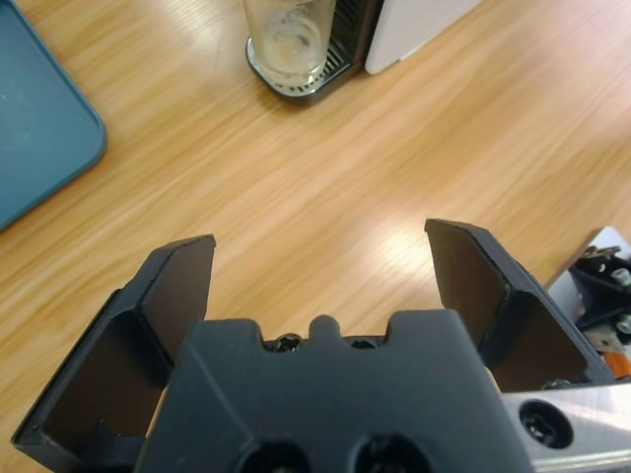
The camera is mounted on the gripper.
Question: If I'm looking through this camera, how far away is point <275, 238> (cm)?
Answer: 27.1 centimeters

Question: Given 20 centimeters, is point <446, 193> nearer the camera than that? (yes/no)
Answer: no

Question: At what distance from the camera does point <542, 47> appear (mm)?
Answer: 328 millimeters

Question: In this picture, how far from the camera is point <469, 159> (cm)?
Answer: 30.0 centimeters

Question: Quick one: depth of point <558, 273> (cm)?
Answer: 28.9 centimeters

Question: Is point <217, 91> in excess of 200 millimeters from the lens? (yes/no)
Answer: yes

